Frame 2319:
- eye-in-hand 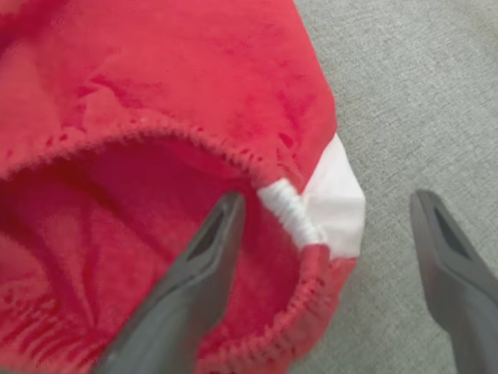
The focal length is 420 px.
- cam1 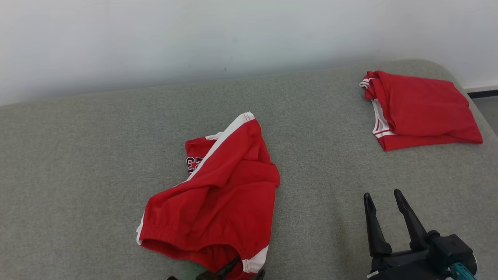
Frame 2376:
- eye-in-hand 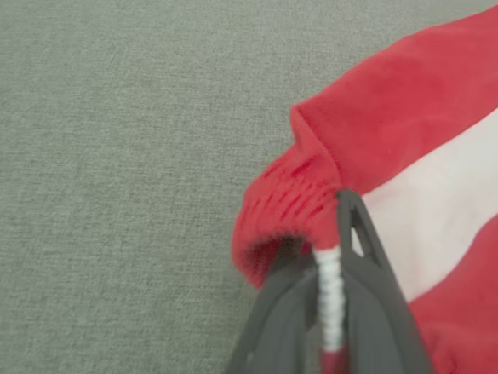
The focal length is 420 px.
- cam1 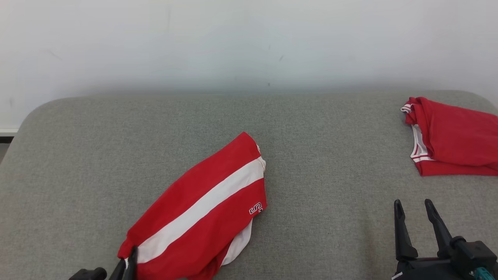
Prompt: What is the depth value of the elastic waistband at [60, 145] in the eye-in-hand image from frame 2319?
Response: 10.4 cm

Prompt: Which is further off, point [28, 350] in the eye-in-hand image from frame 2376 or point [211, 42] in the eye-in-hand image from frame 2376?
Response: point [211, 42] in the eye-in-hand image from frame 2376

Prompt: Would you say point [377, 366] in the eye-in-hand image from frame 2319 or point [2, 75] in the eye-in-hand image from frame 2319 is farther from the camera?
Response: point [2, 75] in the eye-in-hand image from frame 2319

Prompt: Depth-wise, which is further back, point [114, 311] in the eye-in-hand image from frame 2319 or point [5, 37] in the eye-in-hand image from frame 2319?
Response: point [5, 37] in the eye-in-hand image from frame 2319

